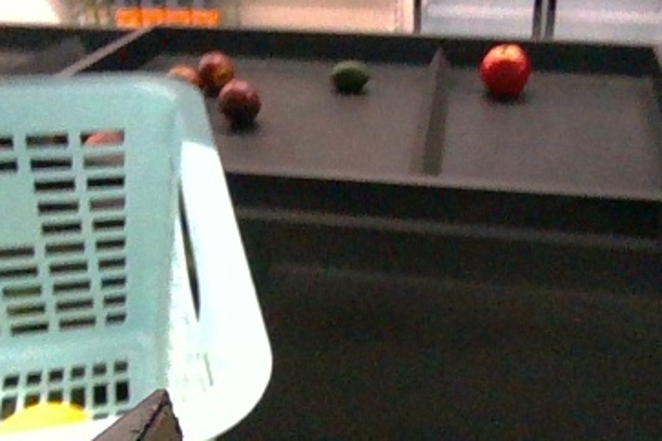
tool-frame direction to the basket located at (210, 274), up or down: Down.
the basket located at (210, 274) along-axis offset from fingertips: 182 millimeters.
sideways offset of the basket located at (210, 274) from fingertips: 89 millimeters to the left.
